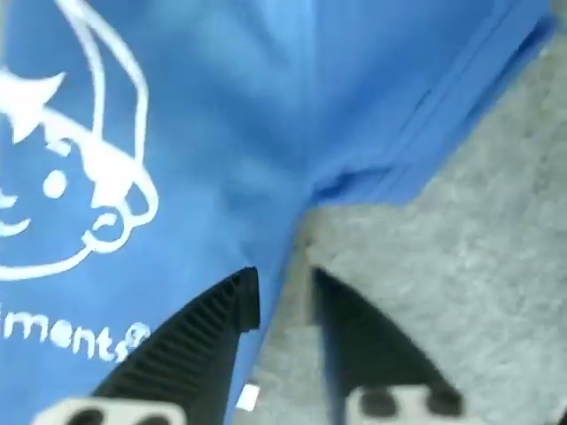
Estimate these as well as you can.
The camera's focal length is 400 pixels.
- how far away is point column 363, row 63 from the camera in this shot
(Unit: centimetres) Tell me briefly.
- Point column 363, row 63 lies at roughly 17.3 centimetres from the camera.
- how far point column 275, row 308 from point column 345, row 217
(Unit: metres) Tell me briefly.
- The distance separating point column 275, row 308 and point column 345, row 217 is roughly 0.061 metres.
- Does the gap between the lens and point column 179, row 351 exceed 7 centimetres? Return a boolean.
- true
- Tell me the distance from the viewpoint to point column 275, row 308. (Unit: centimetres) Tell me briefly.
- In this image, the depth of point column 275, row 308 is roughly 20.7 centimetres.
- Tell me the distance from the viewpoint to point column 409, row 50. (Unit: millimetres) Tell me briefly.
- Looking through the camera, point column 409, row 50 is about 170 millimetres away.
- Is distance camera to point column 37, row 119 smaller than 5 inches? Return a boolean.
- false
